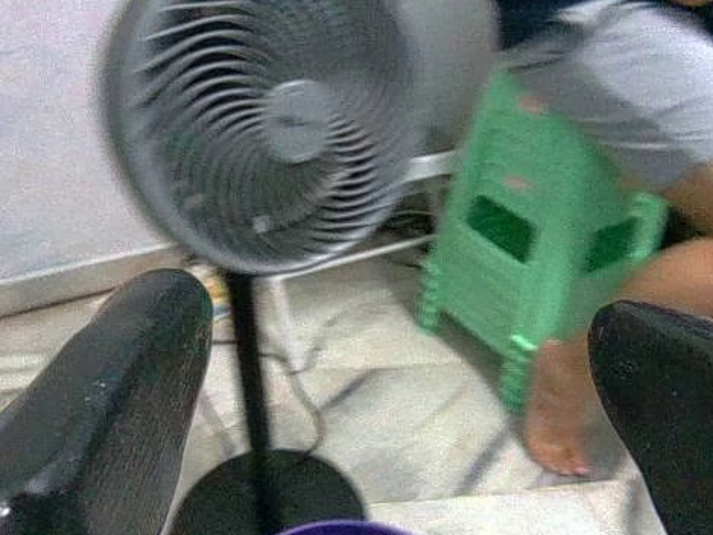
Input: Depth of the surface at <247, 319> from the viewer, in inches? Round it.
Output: 27 in.
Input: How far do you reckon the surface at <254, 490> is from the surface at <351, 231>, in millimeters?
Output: 457 mm.
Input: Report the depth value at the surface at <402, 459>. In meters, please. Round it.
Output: 0.99 m.
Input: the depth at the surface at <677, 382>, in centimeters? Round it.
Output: 8 cm.
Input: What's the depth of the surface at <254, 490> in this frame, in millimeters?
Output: 829 mm.
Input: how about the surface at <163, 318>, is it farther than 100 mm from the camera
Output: No.
